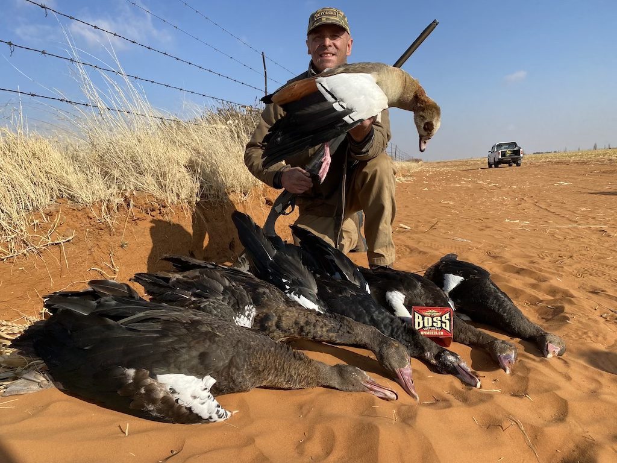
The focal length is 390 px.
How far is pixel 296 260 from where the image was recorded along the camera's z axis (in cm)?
329

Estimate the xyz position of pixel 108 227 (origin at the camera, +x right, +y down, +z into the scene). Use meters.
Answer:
(-2.11, -0.04, 4.07)

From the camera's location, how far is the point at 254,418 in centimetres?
207

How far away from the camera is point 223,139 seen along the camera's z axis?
6621mm

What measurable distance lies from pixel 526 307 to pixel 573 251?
2.54 m

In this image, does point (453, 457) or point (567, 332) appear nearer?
point (453, 457)

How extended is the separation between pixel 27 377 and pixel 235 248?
318 centimetres

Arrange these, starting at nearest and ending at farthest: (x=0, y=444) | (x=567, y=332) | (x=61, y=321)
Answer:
(x=0, y=444) → (x=61, y=321) → (x=567, y=332)

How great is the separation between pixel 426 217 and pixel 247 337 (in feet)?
22.5

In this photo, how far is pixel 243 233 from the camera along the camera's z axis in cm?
338

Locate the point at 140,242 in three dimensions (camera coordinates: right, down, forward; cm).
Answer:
(-184, 12, 425)

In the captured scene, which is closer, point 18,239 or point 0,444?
point 0,444

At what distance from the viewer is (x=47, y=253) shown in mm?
3744

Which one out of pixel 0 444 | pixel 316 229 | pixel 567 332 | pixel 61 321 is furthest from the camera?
pixel 316 229

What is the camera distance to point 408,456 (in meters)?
1.81

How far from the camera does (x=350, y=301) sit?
3.12 m

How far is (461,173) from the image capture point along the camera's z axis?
23.5 m

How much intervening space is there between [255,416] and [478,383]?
144cm

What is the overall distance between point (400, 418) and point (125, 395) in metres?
1.44

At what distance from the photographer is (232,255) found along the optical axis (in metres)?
5.20

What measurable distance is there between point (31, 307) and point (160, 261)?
1236 millimetres

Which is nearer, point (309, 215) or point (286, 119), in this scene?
point (286, 119)

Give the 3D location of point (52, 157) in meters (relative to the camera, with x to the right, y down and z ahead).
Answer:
(-2.69, -0.78, 4.06)
